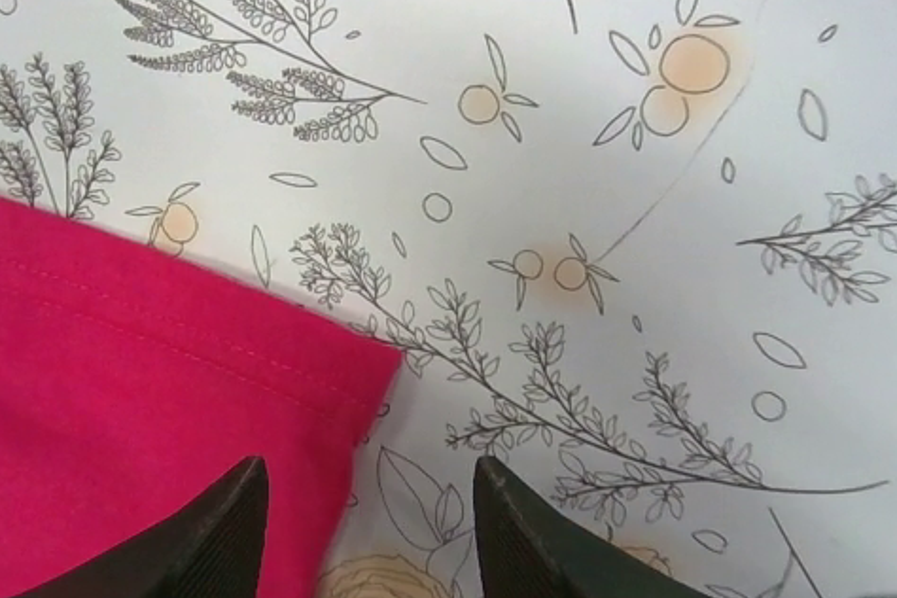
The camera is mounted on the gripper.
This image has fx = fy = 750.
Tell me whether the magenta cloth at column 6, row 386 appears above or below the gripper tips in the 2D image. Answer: above
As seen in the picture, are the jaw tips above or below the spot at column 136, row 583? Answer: above
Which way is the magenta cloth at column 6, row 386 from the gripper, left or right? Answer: left
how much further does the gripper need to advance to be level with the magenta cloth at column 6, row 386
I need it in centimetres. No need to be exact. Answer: roughly 3 cm
